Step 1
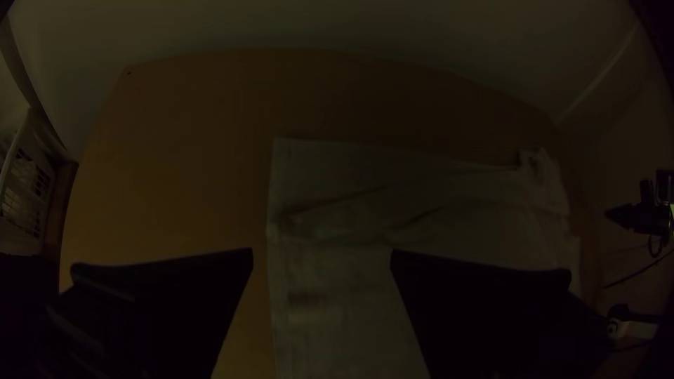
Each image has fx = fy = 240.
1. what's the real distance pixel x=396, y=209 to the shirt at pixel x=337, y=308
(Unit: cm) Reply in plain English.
A straight line from pixel x=396, y=209 to the shirt at pixel x=337, y=308 would be 12.7 cm long.
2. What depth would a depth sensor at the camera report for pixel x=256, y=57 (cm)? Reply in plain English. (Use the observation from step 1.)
From the lens, pixel x=256, y=57 is about 36.1 cm away.
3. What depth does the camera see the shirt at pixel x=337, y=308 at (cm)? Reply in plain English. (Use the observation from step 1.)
The range from the camera to the shirt at pixel x=337, y=308 is 21.2 cm.
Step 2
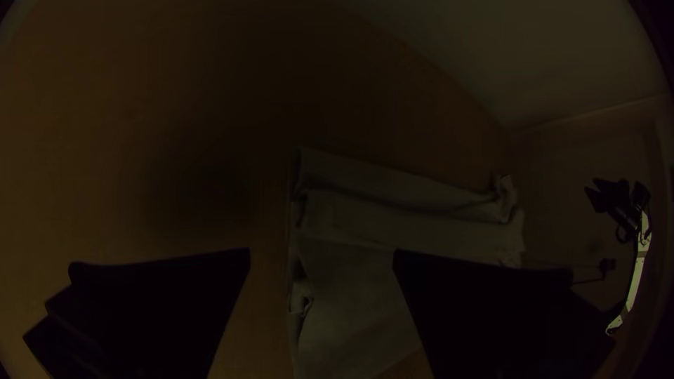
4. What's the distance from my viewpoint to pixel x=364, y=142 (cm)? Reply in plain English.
The distance from the camera to pixel x=364, y=142 is 22.3 cm.
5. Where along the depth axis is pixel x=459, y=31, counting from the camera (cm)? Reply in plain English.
The z-distance from the camera to pixel x=459, y=31 is 30.9 cm.
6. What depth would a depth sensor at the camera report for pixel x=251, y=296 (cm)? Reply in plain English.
The camera is separated from pixel x=251, y=296 by 14.1 cm.
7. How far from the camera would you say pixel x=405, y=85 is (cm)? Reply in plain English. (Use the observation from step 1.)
In camera coordinates, pixel x=405, y=85 has a depth of 39.4 cm.
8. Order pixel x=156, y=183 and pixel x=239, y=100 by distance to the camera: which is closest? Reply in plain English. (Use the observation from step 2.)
Of pixel x=156, y=183 and pixel x=239, y=100, the shallower in depth is pixel x=156, y=183.
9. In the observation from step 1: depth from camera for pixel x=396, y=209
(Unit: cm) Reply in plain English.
From the lens, pixel x=396, y=209 is about 26.6 cm away.
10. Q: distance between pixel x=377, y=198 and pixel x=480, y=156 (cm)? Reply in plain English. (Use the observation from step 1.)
As the crow flies, pixel x=377, y=198 to pixel x=480, y=156 is 23.7 cm.
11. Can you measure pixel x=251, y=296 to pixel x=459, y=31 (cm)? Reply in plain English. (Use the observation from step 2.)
The actual distance between pixel x=251, y=296 and pixel x=459, y=31 is close to 48.9 cm.
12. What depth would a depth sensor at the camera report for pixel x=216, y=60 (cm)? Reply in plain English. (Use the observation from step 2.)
Pixel x=216, y=60 lies at roughly 15.2 cm from the camera.
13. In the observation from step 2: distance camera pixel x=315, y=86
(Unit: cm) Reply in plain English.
Pixel x=315, y=86 sits 20.0 cm from the camera.
